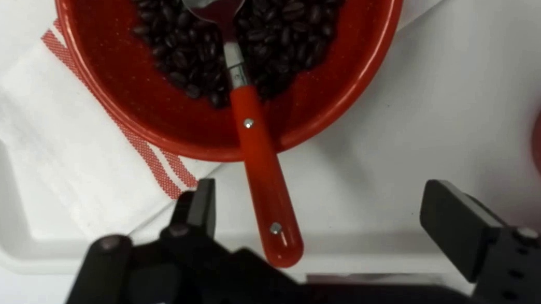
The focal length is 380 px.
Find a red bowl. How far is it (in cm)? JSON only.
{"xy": [190, 129], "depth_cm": 21.5}
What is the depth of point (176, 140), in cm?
20.4
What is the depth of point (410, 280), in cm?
25.7
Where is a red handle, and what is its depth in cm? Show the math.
Pixel: (271, 200)
Opposite edges: (239, 87), (289, 266)
Apparent span = √((289 - 239)² + (266 - 87)²) = 186 px
Real span ≈ 9.1 cm
Depth = focal length × real span / apparent span = 380 × 9.1 / 186 = 18.6 cm
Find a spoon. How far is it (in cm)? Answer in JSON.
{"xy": [214, 1], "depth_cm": 21.7}
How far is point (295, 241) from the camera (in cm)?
16.5
